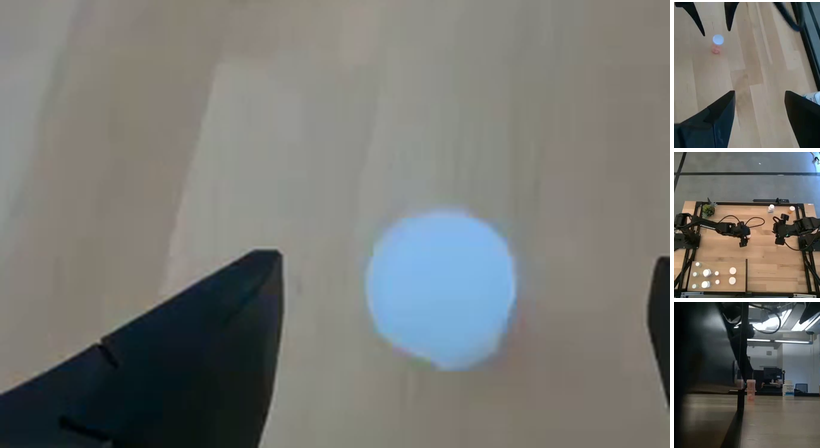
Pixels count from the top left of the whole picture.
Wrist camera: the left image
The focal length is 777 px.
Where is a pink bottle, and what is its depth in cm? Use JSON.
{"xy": [441, 286], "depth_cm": 13.3}
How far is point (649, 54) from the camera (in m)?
0.21
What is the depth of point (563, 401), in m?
0.18
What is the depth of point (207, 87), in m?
0.22
